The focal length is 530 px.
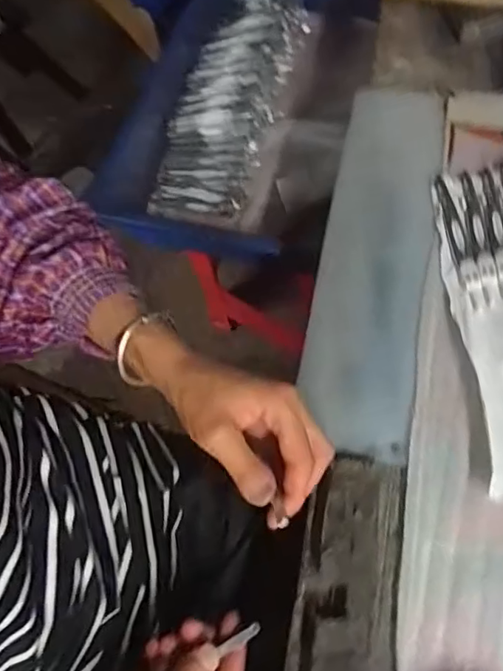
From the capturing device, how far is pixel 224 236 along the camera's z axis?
0.594 metres

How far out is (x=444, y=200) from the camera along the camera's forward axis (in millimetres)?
431

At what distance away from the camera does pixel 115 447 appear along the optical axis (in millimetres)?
486

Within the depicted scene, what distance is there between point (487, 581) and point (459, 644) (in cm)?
4.1

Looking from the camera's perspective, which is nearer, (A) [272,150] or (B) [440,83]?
(B) [440,83]

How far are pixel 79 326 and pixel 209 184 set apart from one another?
0.352m

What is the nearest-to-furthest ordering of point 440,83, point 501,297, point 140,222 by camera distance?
point 501,297 < point 440,83 < point 140,222

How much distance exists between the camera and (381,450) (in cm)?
37.4

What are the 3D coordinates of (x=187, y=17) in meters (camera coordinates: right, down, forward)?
(-0.076, -0.444, 0.784)

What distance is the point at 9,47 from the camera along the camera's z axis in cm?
130.3

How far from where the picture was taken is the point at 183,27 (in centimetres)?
78.5

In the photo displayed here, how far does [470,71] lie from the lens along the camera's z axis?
475 millimetres

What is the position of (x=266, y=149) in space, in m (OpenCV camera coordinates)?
(0.028, -0.233, 0.683)

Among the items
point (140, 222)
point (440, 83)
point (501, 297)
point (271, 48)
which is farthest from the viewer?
point (271, 48)

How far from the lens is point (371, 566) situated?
0.335m

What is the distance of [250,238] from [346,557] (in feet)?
1.176

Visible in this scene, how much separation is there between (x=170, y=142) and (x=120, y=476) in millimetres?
421

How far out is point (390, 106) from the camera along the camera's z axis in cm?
46.0

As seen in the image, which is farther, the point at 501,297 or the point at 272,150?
the point at 272,150

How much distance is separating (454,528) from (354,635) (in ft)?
0.298

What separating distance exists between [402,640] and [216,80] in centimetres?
64.0

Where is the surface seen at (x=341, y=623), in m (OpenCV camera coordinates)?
(0.059, 0.178, 0.323)
